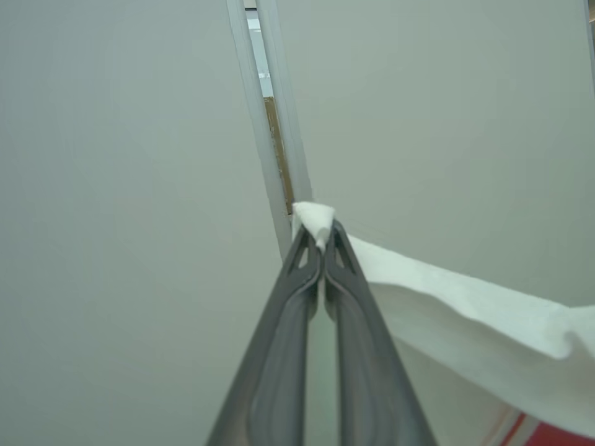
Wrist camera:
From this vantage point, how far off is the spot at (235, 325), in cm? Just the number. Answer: 60.3
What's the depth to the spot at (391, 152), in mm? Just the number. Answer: 656
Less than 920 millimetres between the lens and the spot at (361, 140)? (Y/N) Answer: Y
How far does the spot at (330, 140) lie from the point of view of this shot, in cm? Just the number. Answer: 61.7
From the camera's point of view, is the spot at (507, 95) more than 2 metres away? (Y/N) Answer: N
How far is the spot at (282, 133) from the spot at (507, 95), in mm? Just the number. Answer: 605
